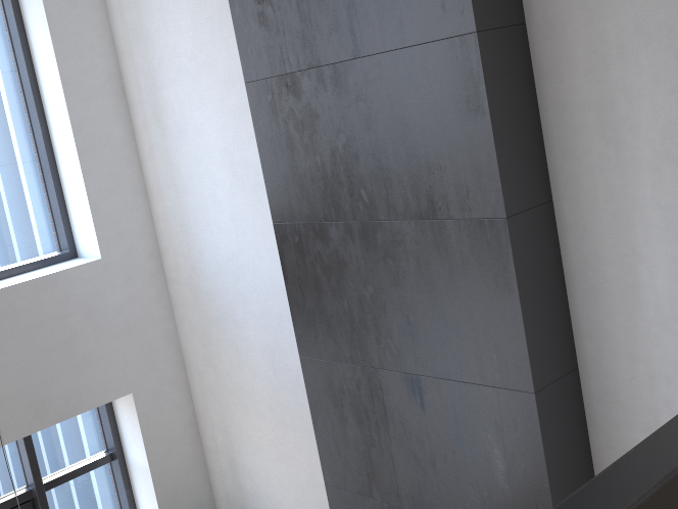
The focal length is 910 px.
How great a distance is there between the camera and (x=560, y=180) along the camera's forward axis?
3771 mm

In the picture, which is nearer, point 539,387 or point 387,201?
point 539,387

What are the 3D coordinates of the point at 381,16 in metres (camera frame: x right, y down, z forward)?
(0.18, -1.00, 3.81)

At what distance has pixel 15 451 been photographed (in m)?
6.07

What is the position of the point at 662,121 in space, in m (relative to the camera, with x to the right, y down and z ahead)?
(1.19, -0.49, 3.39)

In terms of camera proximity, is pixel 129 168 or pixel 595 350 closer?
pixel 595 350

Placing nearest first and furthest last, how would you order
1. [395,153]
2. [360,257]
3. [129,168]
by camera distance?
[395,153]
[360,257]
[129,168]

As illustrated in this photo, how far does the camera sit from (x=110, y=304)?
602cm

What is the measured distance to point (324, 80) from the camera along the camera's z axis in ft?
13.6

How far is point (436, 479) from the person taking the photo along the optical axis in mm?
4322

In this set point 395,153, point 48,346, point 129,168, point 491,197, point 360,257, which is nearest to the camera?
point 491,197

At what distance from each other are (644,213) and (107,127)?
3.72m

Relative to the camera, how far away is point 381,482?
15.2ft

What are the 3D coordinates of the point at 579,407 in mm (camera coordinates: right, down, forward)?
(1028, 653, 3965)

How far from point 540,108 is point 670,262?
0.79 metres

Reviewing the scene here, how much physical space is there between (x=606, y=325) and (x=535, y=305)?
31 cm

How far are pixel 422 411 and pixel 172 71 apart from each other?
107 inches

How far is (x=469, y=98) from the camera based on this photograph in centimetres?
359

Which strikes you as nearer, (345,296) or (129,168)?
(345,296)

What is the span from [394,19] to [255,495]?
3644 millimetres

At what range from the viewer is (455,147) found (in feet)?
12.2

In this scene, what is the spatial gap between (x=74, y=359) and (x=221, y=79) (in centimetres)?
209

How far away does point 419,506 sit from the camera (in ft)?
14.6
